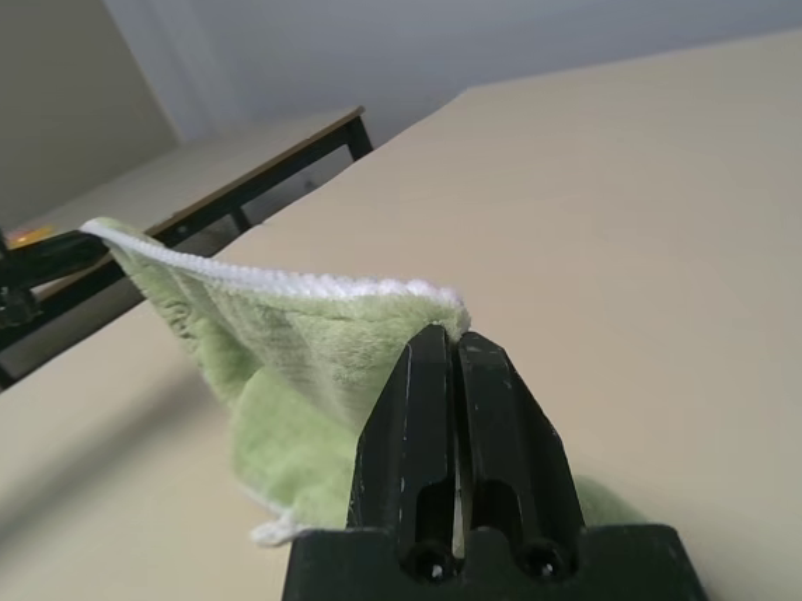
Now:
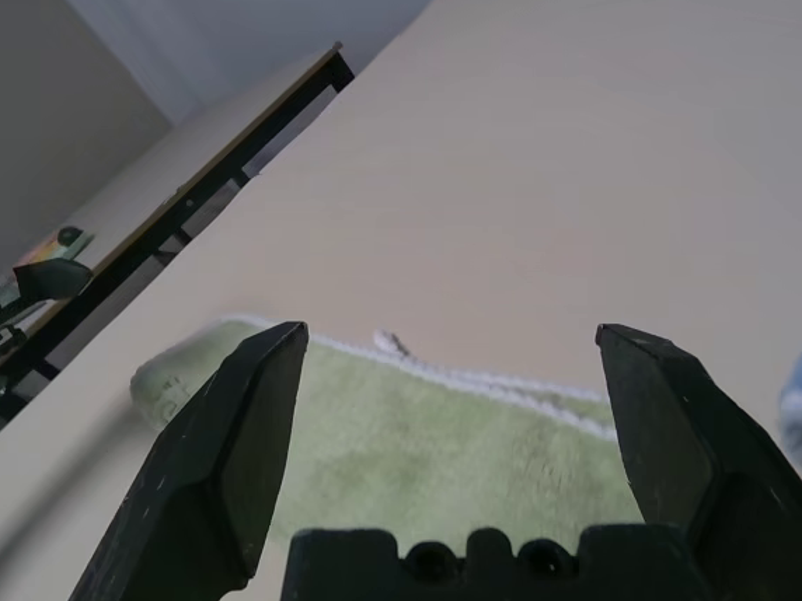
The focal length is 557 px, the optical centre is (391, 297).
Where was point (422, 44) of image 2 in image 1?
[446, 135]
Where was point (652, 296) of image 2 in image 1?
[659, 483]
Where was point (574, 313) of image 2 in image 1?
[577, 480]
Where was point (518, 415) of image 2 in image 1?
hidden
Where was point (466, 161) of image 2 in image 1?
[479, 275]
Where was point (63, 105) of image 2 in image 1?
[75, 100]
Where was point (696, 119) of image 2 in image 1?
[713, 299]
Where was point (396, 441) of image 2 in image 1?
hidden
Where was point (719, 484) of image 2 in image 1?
on the gripper
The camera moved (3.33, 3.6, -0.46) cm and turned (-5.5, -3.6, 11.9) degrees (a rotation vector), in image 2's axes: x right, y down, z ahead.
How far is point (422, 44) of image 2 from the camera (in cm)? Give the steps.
Match in image 1: (446, 135)
Lens distortion: small
Corrected for the turn = (446, 135) rotated by (5.5, 3.6, -11.9) degrees = (442, 62)
Shift in x = 442 - 422 = 20 px
Pixels from centre = 442 - 391 = 51 px
Depth = (focal length * move right - pixels from centre * move ahead) / shift = (557 * 3.33 - 51 * (-0.46)) / 20 = (1854.81 - (-23.46)) / 20 = 1878.27 / 20 = 93.9 cm
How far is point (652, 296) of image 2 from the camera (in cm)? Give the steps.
Match in image 1: (659, 483)
Lens distortion: small
Corrected for the turn = (659, 483) rotated by (5.5, 3.6, -11.9) degrees = (725, 368)
Shift in x = 725 - 652 = 73 px
Pixels from centre = 725 - 391 = 334 px
Depth = (focal length * move right - pixels from centre * move ahead) / shift = (557 * 3.33 - 334 * (-0.46)) / 73 = (1854.81 - (-153.64)) / 73 = 2008.45 / 73 = 27.5 cm
